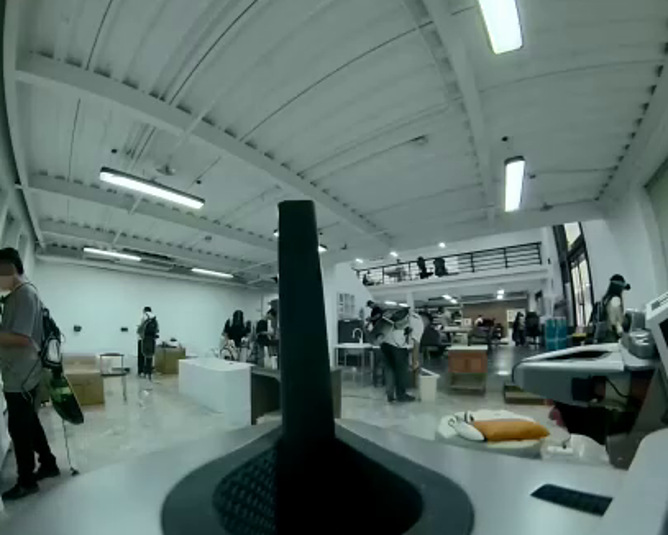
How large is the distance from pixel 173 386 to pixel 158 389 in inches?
14.91

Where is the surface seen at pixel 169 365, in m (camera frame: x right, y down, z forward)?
(-3.858, 2.254, 4.766)

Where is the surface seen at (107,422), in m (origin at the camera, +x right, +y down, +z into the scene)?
(-2.575, 1.730, 1.792)

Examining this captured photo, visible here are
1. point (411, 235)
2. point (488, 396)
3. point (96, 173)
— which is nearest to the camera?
point (96, 173)

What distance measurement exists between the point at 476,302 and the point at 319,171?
6.695m

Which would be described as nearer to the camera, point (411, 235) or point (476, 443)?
point (476, 443)

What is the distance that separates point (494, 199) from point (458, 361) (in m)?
2.587

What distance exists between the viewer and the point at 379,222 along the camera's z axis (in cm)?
437.5

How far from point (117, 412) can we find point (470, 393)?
530.0 centimetres

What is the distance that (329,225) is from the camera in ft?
14.499

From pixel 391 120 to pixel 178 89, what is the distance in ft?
6.013

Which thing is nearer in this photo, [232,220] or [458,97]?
[458,97]

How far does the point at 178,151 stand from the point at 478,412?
13.176 ft

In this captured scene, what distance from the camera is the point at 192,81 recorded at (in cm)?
149.4

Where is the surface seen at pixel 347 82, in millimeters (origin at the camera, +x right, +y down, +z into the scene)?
(132, -1459, 1755)

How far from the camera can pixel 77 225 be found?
3106mm

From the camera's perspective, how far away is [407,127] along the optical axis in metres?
2.243

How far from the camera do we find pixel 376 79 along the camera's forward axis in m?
1.730

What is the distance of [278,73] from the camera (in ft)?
5.246

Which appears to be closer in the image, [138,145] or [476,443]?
[476,443]

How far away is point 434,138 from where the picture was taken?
7.825 feet

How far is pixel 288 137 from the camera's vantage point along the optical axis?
90.14 inches

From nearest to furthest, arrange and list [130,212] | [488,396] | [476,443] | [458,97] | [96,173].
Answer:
1. [476,443]
2. [458,97]
3. [96,173]
4. [130,212]
5. [488,396]
